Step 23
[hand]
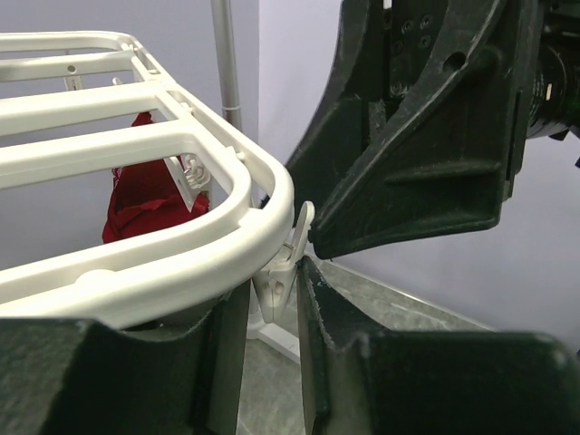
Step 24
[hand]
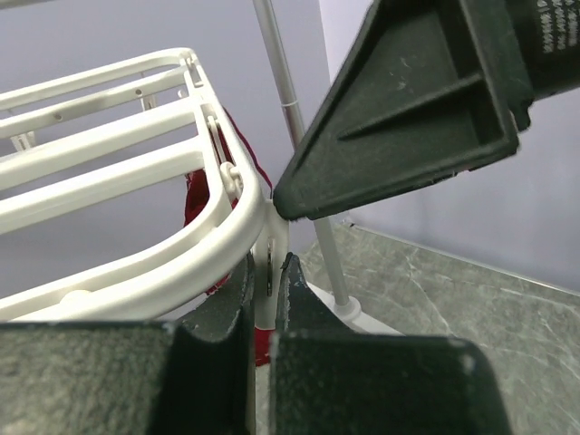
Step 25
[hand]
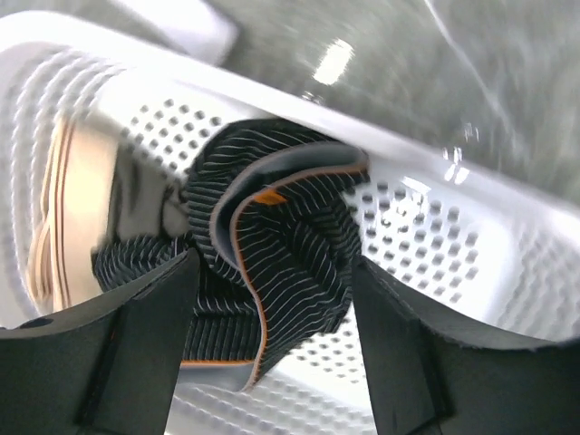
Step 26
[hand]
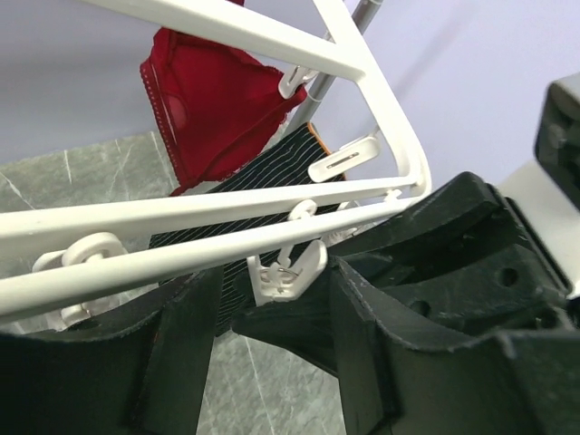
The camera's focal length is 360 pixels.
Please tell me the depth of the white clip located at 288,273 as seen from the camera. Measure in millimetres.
approx. 157 millimetres
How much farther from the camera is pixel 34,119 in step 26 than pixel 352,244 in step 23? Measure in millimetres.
351 millimetres
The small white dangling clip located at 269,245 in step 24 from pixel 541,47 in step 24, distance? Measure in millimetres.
approx. 128 millimetres
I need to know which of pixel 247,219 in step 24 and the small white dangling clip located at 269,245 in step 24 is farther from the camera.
the small white dangling clip located at 269,245 in step 24
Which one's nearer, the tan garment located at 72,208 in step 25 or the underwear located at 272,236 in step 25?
the underwear
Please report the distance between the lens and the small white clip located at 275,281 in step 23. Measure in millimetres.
approx. 135 millimetres
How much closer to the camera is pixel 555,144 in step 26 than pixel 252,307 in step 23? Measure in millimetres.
454 millimetres
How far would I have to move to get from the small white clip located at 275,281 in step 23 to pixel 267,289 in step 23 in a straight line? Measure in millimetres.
approx. 5 millimetres
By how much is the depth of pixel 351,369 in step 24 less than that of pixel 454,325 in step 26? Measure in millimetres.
103 millimetres
